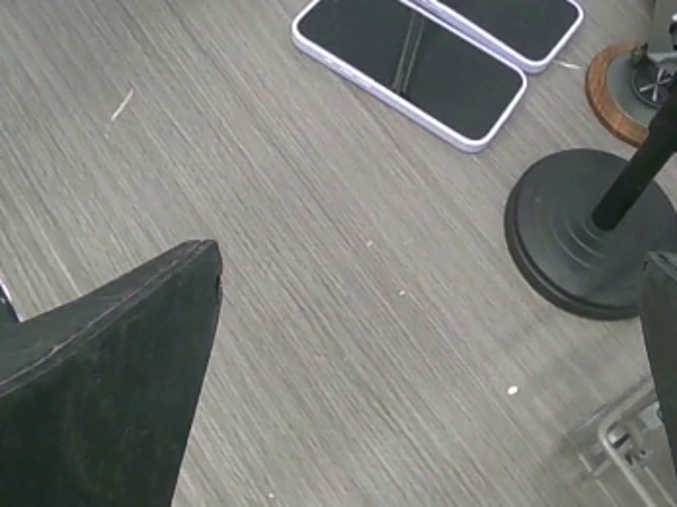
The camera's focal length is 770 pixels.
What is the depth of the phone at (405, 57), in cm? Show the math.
Real size ~ 15.2 cm
Endpoints: (312, 0), (506, 120)
Size in the image = sqrt((506 - 312)**2 + (120 - 0)**2) = 228 px
Distance from the camera = focal length * real size / size in the image = 770 * 15.2 / 228 = 51.3 cm
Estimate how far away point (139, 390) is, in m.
0.112
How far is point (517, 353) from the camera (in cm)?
42.2
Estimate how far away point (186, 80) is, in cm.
46.9
